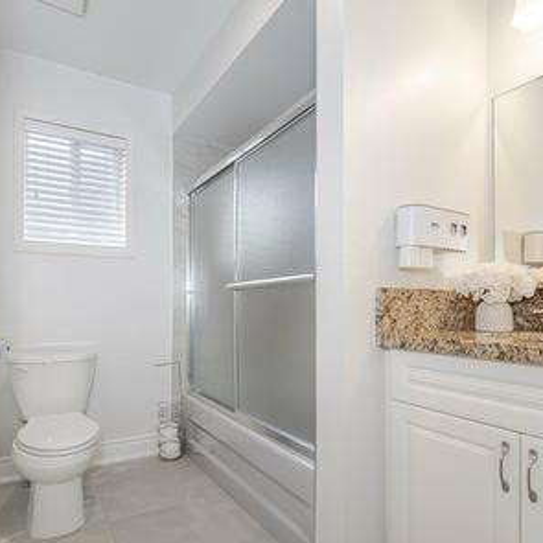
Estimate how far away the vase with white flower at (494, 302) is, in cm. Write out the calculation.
Edge pixels: (451, 283), (537, 283)
Real size ≈ 31.1 cm
Size in pixels = 537 − 451 = 86 px
Focal length ≈ 390 px
Distance from the camera = focal length × real size ÷ size in pixels = 390 × 31.1 ÷ 86 = 141.0 cm
